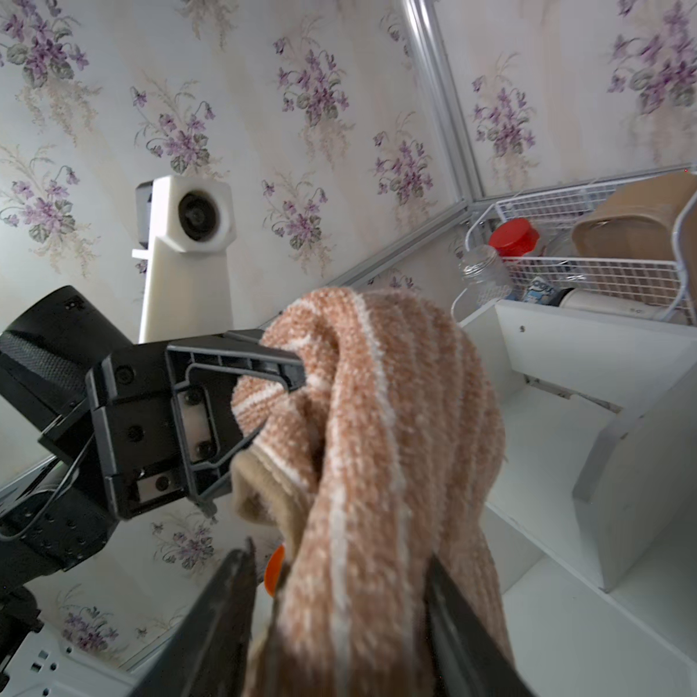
To face the tan striped cloth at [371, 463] head-on, the hand should translate 1.0 cm to the right and 3.1 cm up.
